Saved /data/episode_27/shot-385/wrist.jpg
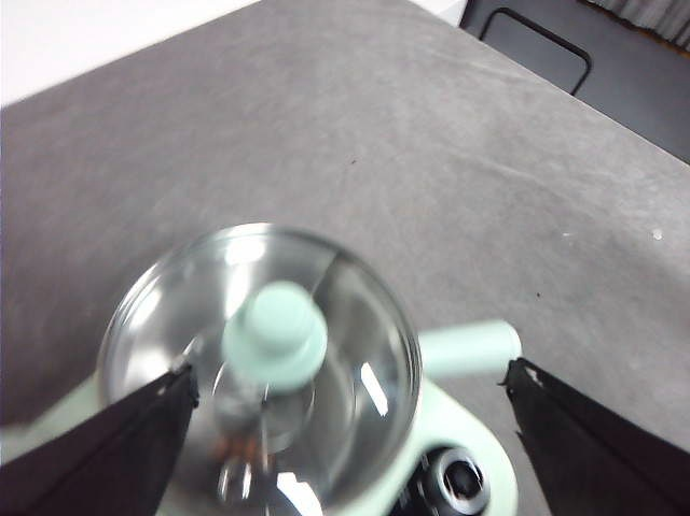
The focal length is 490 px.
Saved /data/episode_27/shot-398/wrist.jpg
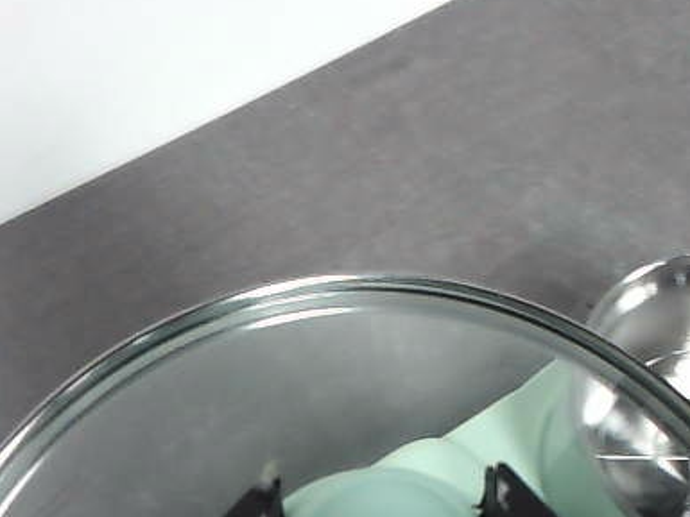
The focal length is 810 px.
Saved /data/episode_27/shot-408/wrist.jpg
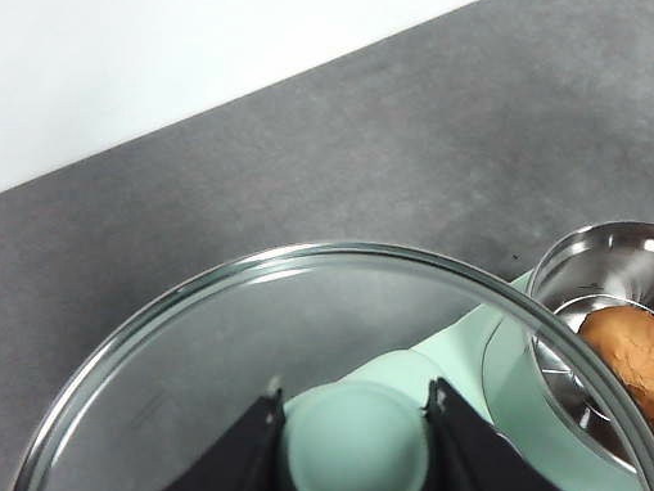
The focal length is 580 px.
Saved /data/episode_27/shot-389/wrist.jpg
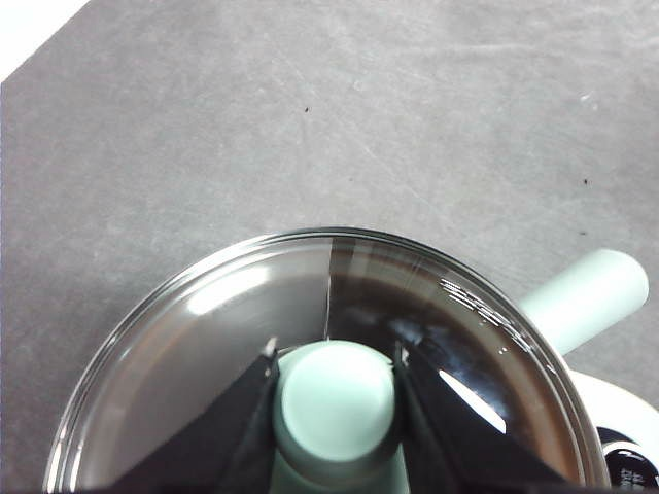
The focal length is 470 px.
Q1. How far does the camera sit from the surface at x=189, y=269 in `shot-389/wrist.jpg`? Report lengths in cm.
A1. From where the picture was taken, the surface at x=189, y=269 in `shot-389/wrist.jpg` is about 16.4 cm away.

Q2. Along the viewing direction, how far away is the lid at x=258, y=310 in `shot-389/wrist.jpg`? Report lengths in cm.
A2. The camera is separated from the lid at x=258, y=310 in `shot-389/wrist.jpg` by 17.4 cm.

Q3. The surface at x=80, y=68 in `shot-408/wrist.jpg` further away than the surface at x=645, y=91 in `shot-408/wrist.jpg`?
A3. No

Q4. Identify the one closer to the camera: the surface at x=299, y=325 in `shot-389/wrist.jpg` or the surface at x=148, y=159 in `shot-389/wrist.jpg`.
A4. Of the surface at x=299, y=325 in `shot-389/wrist.jpg` and the surface at x=148, y=159 in `shot-389/wrist.jpg`, nearest the camera position is the surface at x=299, y=325 in `shot-389/wrist.jpg`.

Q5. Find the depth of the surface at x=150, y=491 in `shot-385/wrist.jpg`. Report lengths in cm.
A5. The distance between the lens and the surface at x=150, y=491 in `shot-385/wrist.jpg` is 10.1 cm.

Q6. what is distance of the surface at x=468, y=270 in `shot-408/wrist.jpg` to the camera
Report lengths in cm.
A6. Measured from the camera, the surface at x=468, y=270 in `shot-408/wrist.jpg` is 17.4 cm away.

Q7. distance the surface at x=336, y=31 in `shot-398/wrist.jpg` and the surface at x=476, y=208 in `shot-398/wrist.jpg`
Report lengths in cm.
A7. The 3D distance between the surface at x=336, y=31 in `shot-398/wrist.jpg` and the surface at x=476, y=208 in `shot-398/wrist.jpg` comes to 18.8 cm.

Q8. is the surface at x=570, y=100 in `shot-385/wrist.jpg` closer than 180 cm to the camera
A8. Yes

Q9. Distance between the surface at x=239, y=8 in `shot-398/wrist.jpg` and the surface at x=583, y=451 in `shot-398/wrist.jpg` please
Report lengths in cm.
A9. The vector from the surface at x=239, y=8 in `shot-398/wrist.jpg` to the surface at x=583, y=451 in `shot-398/wrist.jpg` has a length of 38.4 cm.

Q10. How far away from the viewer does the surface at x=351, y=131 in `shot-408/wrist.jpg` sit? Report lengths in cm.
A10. Measured from the camera, the surface at x=351, y=131 in `shot-408/wrist.jpg` is 56.9 cm away.

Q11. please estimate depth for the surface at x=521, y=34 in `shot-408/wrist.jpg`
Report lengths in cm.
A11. Looking through the camera, the surface at x=521, y=34 in `shot-408/wrist.jpg` is about 66.0 cm away.

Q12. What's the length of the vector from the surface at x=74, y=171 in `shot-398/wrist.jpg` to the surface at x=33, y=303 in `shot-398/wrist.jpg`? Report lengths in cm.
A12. The surface at x=74, y=171 in `shot-398/wrist.jpg` and the surface at x=33, y=303 in `shot-398/wrist.jpg` sit about 10.2 cm from each other.

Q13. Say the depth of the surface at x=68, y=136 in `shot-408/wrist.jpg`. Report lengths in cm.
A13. The depth at the surface at x=68, y=136 in `shot-408/wrist.jpg` is 51.3 cm.

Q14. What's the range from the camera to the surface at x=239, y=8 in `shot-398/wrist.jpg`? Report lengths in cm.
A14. Measured from the camera, the surface at x=239, y=8 in `shot-398/wrist.jpg` is 57.2 cm away.

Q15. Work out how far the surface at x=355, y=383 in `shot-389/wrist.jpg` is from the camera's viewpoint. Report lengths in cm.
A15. The surface at x=355, y=383 in `shot-389/wrist.jpg` has a depth from the camera of 10.4 cm.

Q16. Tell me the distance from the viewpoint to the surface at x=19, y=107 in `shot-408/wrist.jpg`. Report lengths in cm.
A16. The depth of the surface at x=19, y=107 in `shot-408/wrist.jpg` is 46.8 cm.

